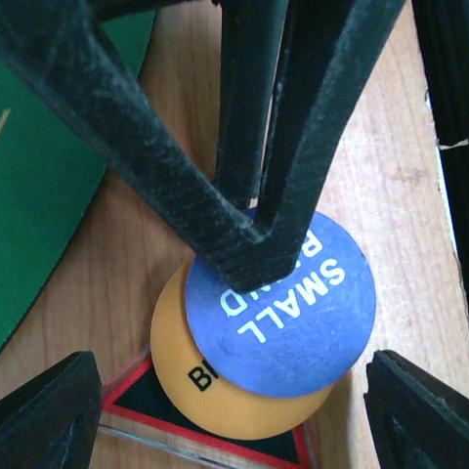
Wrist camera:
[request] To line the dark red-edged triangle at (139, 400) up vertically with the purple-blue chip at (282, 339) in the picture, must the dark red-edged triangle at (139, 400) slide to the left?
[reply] No.
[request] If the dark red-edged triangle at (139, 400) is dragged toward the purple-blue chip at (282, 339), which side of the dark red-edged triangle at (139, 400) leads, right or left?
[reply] Right.
